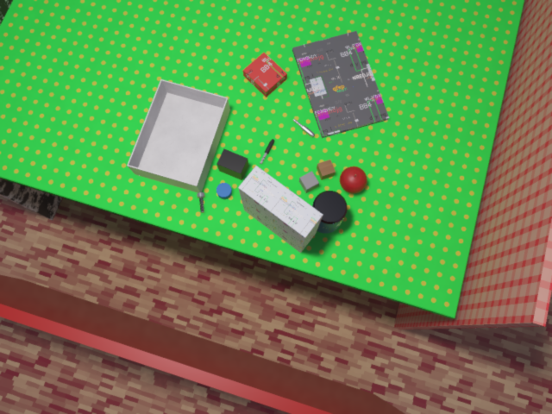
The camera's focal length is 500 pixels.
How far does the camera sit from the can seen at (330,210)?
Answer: 1.05m
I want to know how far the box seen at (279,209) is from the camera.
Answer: 0.97m
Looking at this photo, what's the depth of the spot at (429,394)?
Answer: 1.69m
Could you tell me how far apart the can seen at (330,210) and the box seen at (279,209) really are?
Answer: 0.14m
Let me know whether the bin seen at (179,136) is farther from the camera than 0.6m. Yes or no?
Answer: Yes
